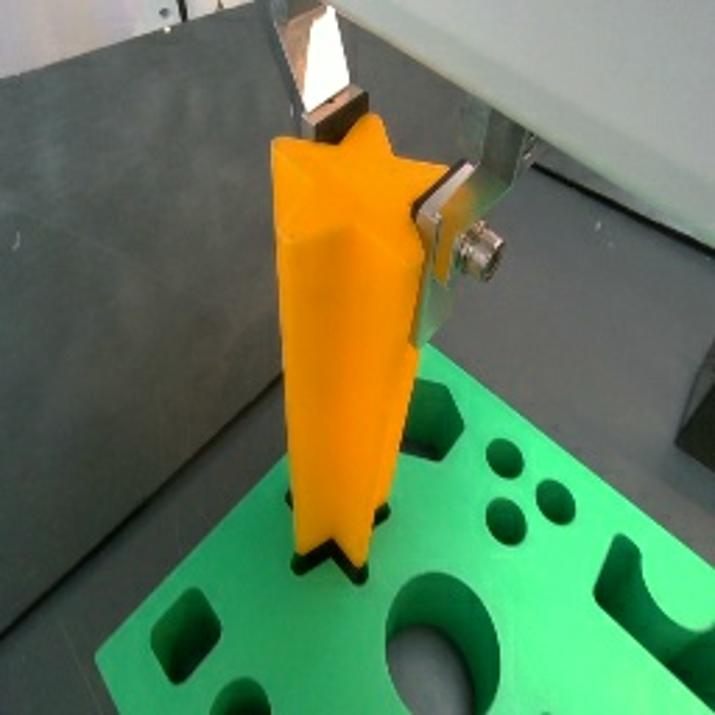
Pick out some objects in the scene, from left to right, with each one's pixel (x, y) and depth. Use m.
- green shape sorter board: [557, 596], 0.210 m
- black plastic part: [696, 434], 0.310 m

